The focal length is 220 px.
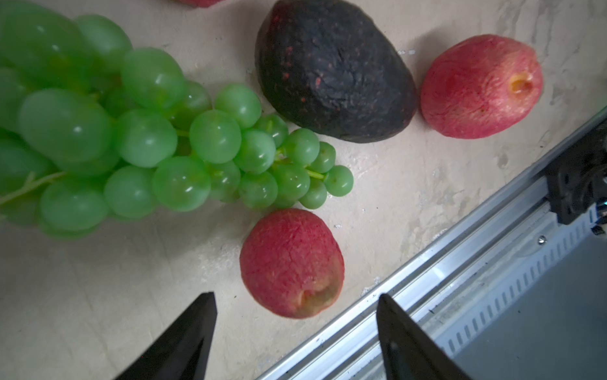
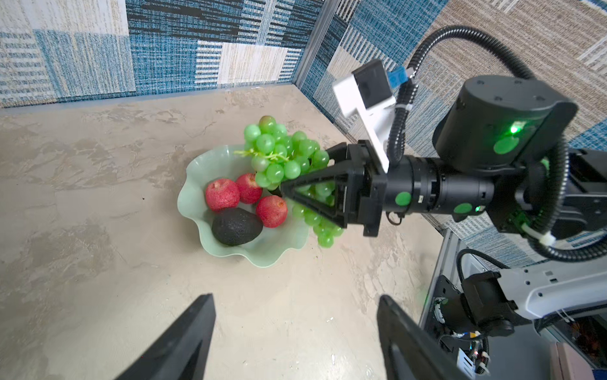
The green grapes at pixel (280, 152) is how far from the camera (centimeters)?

about 22.6 cm

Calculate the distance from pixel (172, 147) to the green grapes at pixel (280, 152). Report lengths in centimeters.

about 31.4 cm

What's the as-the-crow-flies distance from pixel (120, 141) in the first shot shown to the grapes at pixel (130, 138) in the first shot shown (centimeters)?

about 0.3 cm

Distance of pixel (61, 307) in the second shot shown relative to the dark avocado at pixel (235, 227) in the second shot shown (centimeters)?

about 20.7 cm

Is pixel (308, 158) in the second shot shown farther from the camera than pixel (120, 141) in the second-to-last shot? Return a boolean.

true

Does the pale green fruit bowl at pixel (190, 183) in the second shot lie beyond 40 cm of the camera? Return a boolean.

false

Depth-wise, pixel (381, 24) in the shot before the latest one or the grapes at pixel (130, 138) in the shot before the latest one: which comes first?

the grapes at pixel (130, 138) in the shot before the latest one

